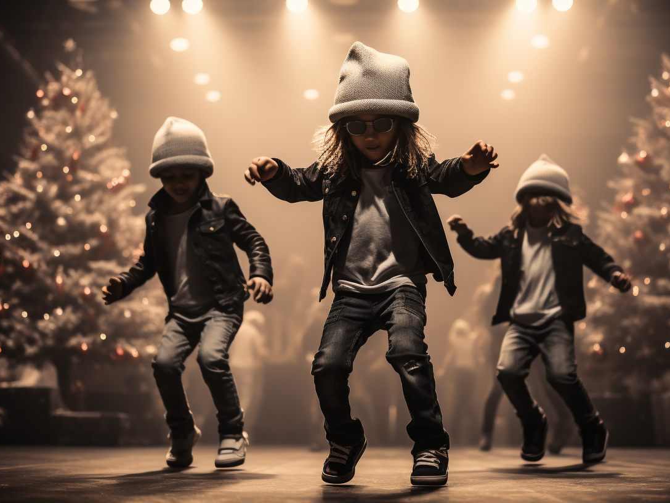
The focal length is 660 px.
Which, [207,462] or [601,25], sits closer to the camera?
[207,462]

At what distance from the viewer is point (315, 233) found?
892cm

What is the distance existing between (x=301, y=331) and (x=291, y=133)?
2.97 m

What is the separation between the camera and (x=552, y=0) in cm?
794

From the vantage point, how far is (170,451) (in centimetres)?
334

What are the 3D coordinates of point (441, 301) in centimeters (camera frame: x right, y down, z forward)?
(144, 67, 894)

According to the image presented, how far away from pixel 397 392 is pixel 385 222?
193 inches

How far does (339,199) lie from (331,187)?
0.06 meters

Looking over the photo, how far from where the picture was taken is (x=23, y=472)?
113 inches

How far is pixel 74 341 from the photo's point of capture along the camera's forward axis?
6440mm

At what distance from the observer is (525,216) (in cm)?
407

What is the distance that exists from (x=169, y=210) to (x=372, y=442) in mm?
4215

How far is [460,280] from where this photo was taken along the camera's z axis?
9.19 m

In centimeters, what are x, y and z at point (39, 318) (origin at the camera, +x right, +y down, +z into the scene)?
(-286, 65, 658)

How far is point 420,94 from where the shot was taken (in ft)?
30.7

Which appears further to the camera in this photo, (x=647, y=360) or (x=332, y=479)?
(x=647, y=360)

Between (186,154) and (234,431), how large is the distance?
1.41 metres

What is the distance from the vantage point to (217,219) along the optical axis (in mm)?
3453

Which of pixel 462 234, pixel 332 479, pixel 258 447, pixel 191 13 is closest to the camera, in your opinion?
pixel 332 479

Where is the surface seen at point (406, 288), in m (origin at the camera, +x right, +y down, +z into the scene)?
(0.27, 0.14, 2.53)

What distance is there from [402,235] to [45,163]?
5.57 metres

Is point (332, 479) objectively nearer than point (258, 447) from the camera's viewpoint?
Yes

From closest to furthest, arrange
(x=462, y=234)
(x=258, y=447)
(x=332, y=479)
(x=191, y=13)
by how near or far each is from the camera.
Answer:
(x=332, y=479)
(x=462, y=234)
(x=258, y=447)
(x=191, y=13)
